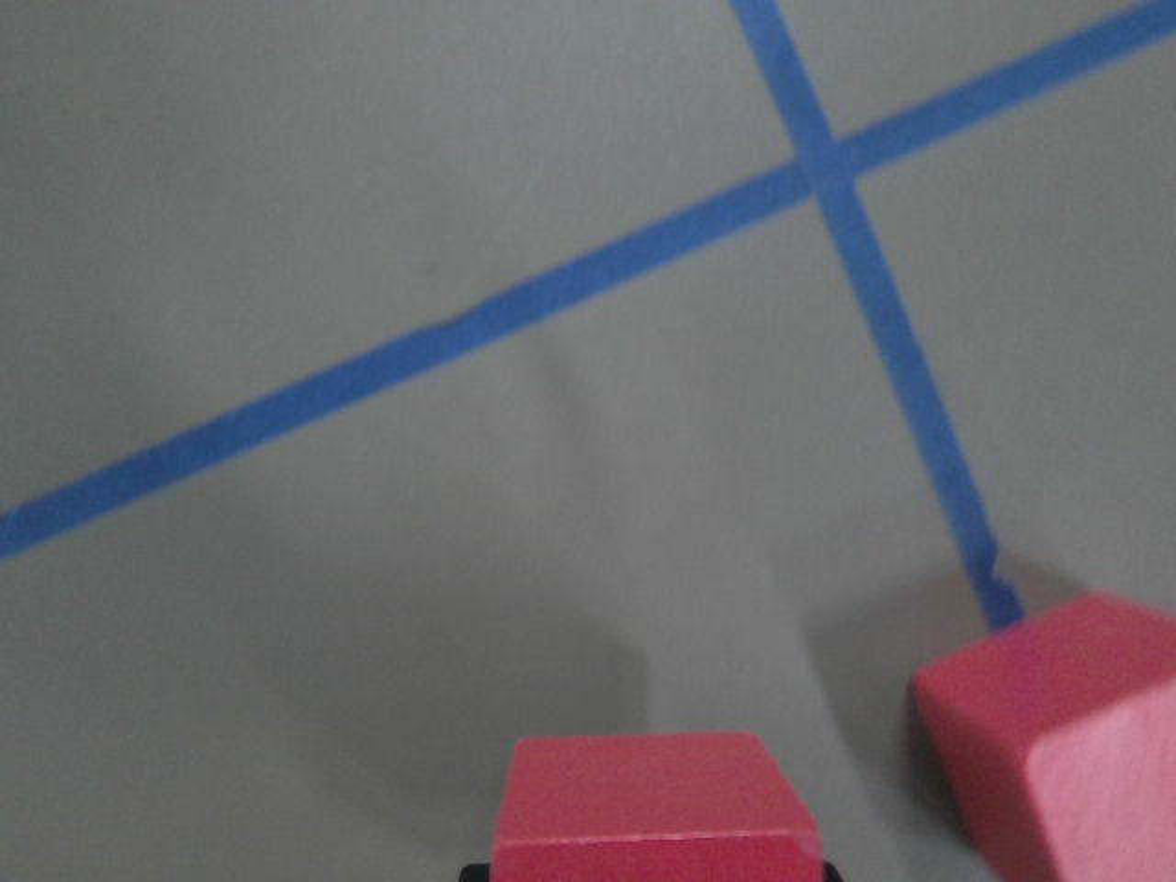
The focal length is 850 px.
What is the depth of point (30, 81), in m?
0.20
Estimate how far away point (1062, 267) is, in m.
0.21
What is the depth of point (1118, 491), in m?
0.21
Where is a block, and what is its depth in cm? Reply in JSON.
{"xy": [618, 807], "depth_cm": 14.1}
